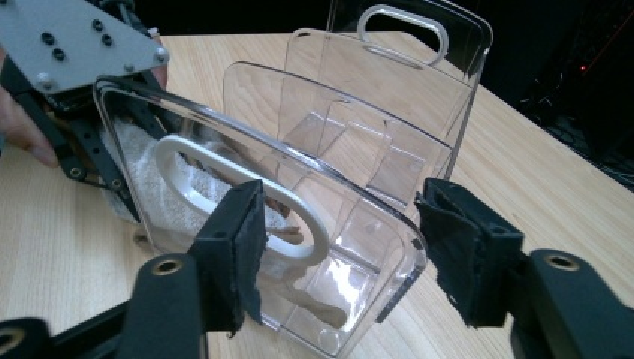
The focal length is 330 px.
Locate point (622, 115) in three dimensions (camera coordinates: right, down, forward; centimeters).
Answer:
(137.1, -28.8, 144.0)

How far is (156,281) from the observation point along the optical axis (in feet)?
0.19

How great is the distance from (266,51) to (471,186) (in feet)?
1.10

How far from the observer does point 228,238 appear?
0.07 m

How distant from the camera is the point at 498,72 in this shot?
1432 millimetres

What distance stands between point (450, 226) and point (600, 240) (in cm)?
33.2

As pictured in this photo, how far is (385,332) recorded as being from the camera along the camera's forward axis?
21.4 centimetres

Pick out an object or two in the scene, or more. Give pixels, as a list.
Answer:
- end wall (359,150)
- clear wall (151,186)

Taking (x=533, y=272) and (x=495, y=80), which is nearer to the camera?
(x=533, y=272)

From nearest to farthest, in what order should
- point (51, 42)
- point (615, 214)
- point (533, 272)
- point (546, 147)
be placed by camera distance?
1. point (533, 272)
2. point (51, 42)
3. point (615, 214)
4. point (546, 147)

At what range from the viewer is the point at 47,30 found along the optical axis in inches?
5.43

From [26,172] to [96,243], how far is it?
3.86 inches

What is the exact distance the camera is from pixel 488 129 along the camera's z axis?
419 mm

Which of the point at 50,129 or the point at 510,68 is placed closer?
the point at 50,129

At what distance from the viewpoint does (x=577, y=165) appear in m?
0.39

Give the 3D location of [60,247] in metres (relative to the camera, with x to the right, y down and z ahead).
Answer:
(-0.174, 0.046, 0.219)

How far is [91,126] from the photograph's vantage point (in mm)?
195

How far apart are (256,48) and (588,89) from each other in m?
1.87
